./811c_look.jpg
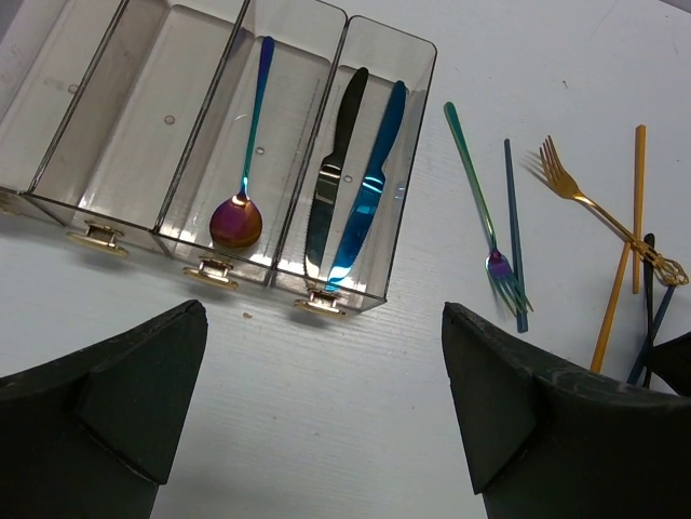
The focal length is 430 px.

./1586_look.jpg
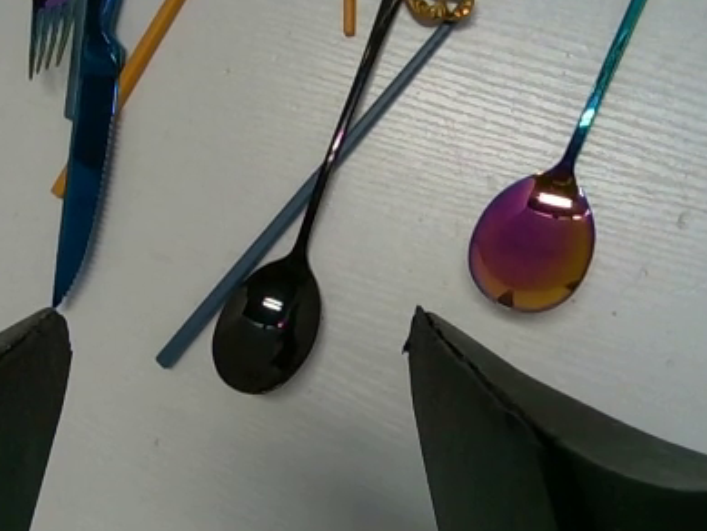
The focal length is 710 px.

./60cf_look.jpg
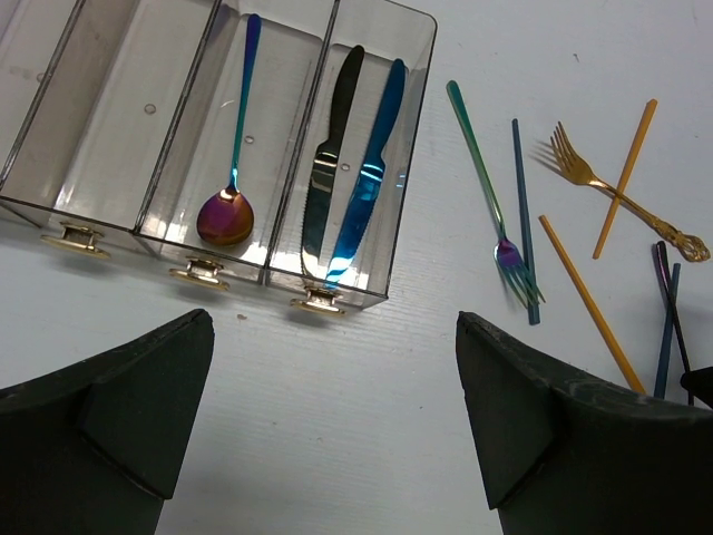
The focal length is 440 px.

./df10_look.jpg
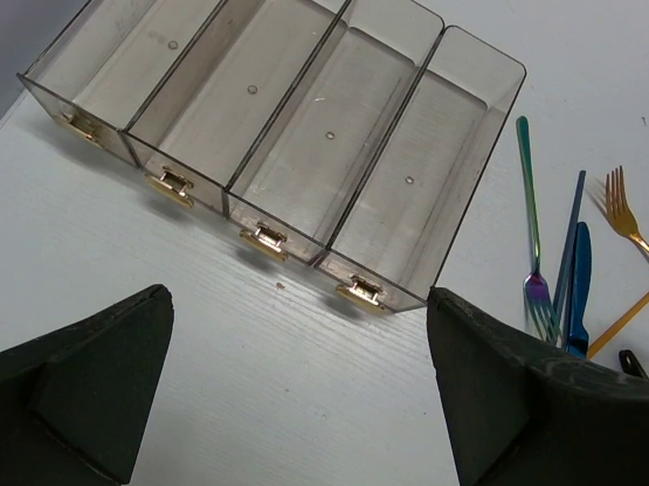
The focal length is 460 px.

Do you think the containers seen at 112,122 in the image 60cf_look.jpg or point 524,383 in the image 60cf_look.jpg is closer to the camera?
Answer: Point 524,383 in the image 60cf_look.jpg
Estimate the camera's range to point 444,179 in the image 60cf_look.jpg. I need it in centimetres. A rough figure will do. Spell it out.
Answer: Thirty-eight centimetres
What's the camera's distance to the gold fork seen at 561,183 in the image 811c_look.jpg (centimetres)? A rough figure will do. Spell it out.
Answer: Forty-two centimetres
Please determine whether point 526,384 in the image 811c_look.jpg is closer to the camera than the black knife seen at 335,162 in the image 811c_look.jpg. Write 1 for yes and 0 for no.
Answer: 1
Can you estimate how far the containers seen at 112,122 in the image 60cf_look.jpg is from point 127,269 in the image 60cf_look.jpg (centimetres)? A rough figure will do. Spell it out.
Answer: Eleven centimetres
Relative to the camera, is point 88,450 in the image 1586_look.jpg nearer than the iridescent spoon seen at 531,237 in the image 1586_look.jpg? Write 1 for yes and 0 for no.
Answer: 0
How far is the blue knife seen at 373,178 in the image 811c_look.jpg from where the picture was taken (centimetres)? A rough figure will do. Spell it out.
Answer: Thirty-seven centimetres
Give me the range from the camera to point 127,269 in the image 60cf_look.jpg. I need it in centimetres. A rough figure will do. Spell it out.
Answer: Thirty-one centimetres
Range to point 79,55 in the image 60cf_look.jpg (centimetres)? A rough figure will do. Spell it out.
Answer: Twenty-nine centimetres
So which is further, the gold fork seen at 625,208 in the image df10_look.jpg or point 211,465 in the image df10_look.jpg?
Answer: The gold fork seen at 625,208 in the image df10_look.jpg
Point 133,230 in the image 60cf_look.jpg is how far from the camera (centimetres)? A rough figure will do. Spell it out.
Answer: Twenty-six centimetres
